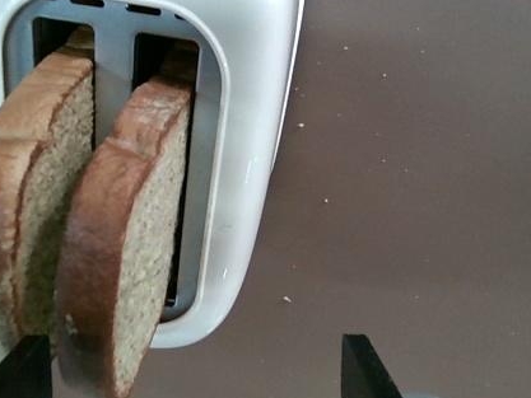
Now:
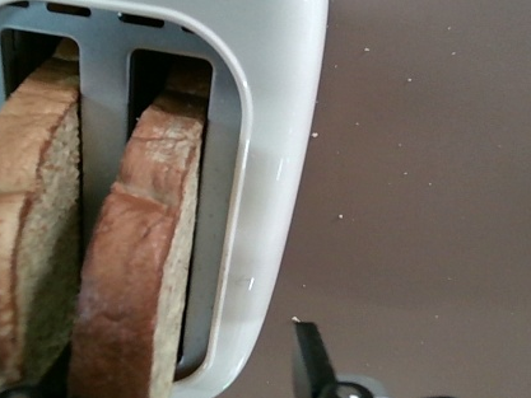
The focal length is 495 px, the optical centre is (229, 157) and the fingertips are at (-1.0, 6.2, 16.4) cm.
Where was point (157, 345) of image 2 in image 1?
[128, 264]
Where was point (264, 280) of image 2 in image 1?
[242, 238]
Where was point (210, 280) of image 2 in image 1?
[197, 238]
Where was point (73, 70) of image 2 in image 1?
[83, 54]
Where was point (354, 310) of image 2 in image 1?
[340, 292]
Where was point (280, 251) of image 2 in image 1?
[256, 212]
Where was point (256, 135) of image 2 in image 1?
[233, 105]
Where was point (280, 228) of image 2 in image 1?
[255, 190]
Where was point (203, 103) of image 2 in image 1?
[189, 84]
